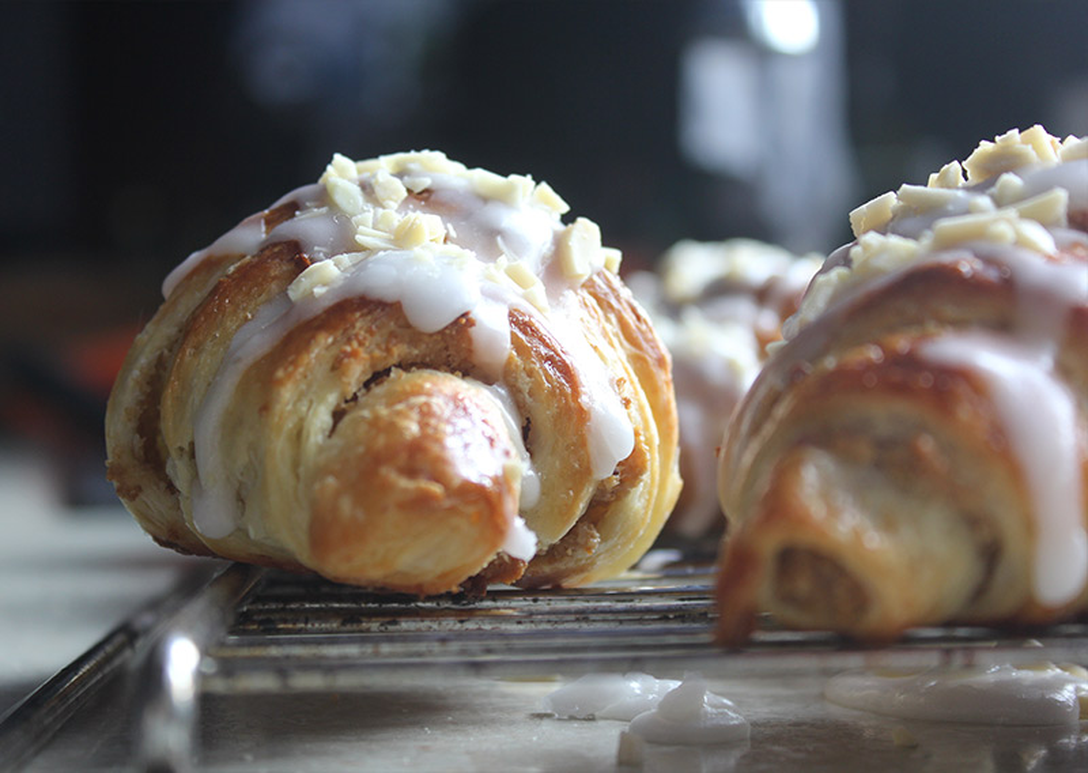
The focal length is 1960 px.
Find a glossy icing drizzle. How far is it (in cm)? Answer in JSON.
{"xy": [433, 282], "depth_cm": 26.3}
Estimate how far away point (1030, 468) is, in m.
0.223
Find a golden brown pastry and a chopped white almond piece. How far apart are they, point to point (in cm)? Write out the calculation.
Golden brown pastry: at (400, 388), depth ≈ 25.4 cm
Chopped white almond piece: at (967, 227), depth ≈ 24.2 cm
Gap across the image ≈ 7.4 cm
Depth gap = 25.4 − 24.2 = 1.2 cm
Straight-line distance = √(gap across the image² + depth gap²) = √(7.4² + 1.2²) = 7.5 cm
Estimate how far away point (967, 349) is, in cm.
22.8
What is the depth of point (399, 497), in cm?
24.0
